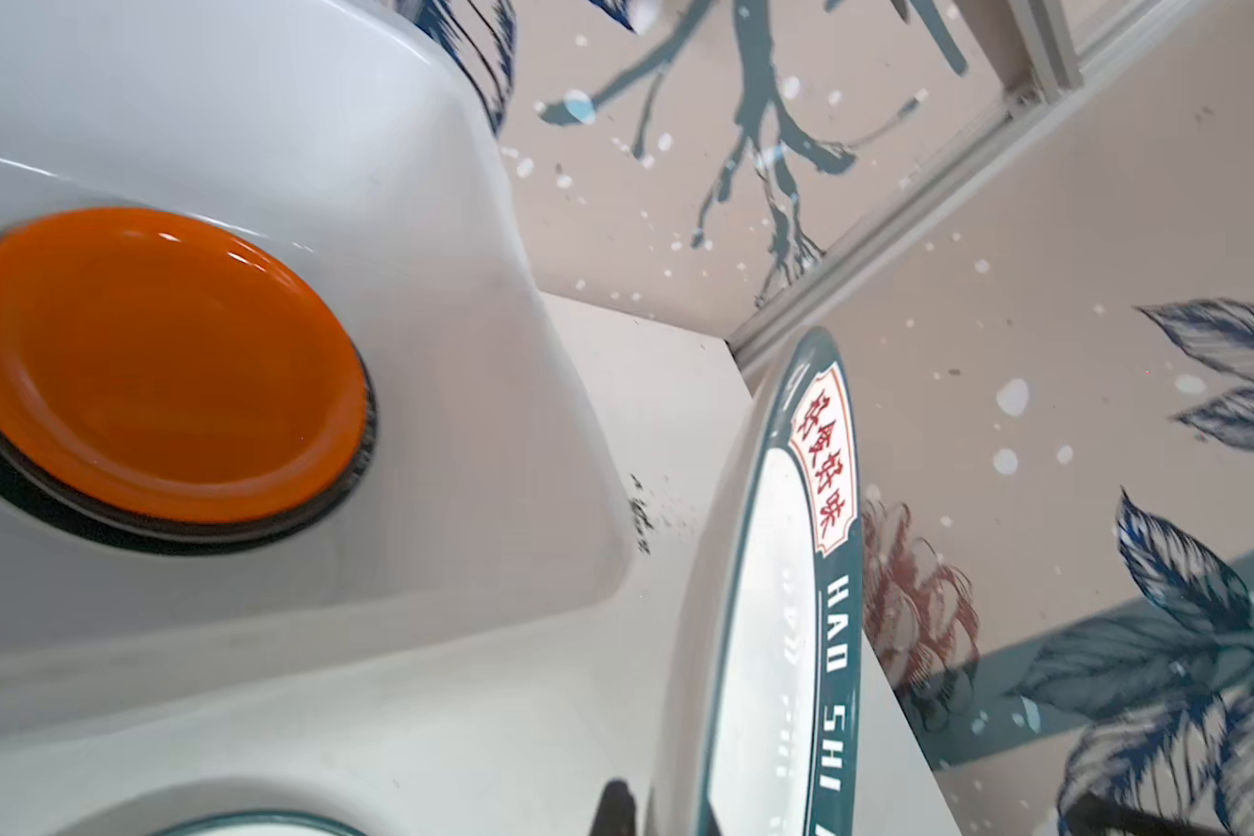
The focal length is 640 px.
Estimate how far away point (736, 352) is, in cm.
84.2
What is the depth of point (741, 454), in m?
0.109
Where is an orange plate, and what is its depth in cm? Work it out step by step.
Location: (158, 365)
Edge pixels: (105, 502), (219, 228)
Apparent size = √((219 - 105)² + (502 - 228)²) = 297 px
True size ≈ 13.6 cm
Depth = focal length × true size / apparent size = 640 × 13.6 / 297 = 29.3 cm
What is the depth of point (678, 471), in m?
0.586
